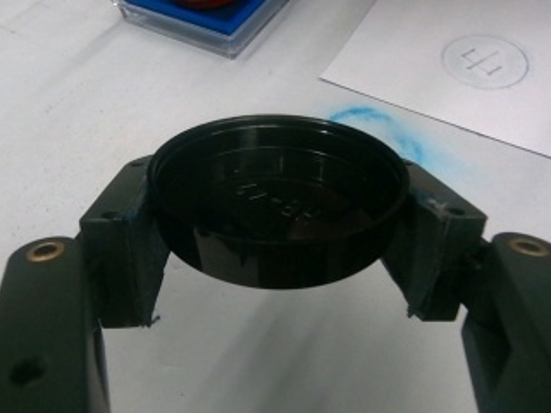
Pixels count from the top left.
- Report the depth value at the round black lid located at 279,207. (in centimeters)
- That's 10.1 centimeters.
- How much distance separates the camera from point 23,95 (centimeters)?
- Point 23,95 sits about 20.2 centimeters away.
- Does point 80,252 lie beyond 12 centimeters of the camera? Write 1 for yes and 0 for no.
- 0
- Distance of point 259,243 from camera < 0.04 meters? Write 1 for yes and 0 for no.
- 0
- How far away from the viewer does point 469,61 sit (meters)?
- I'd say 0.194 meters.
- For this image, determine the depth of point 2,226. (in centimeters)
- The camera is 15.9 centimeters from point 2,226.
